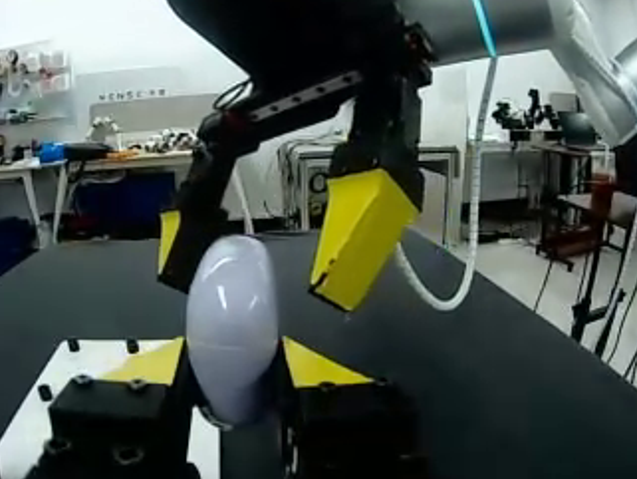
Prompt: Camera distance of pixel x=151, y=58?
Response: 2.77 m

Prompt: distance from camera to pixel x=14, y=217?
Response: 2.57 m

Prompt: Pixel x=342, y=169 — depth?
Response: 0.13 m

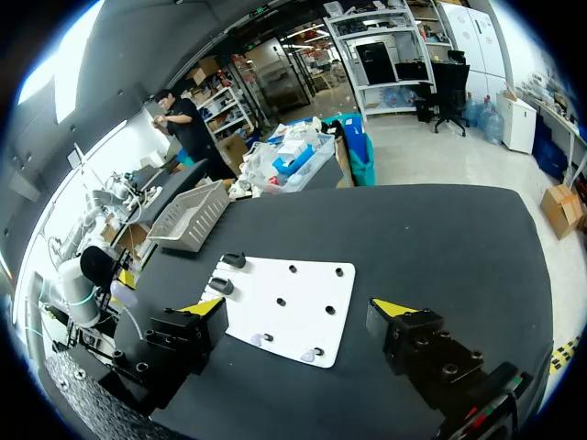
Prompt: Camera distance of pixel x=193, y=274?
Response: 0.45 m

Prompt: distance from camera to pixel x=246, y=147?
Response: 2.93 m

Prompt: Pixel x=302, y=77 — depth?
Response: 3.97 m

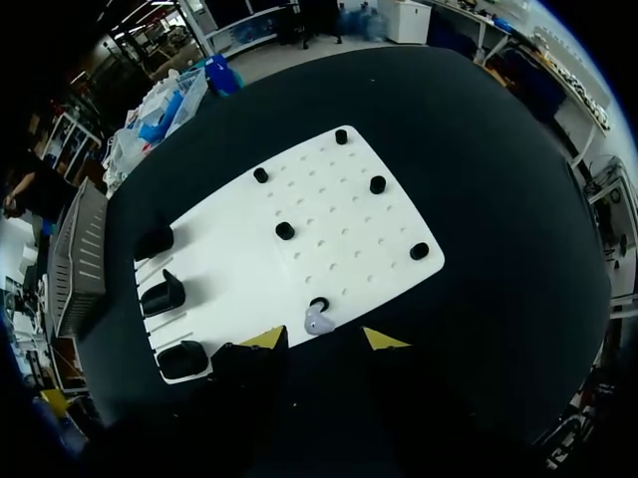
Prompt: Camera distance of pixel x=453, y=331?
Response: 0.14 m

Prompt: distance from camera to pixel x=474, y=389?
Response: 0.12 m

Prompt: Pixel x=254, y=191 — depth?
Response: 0.18 m

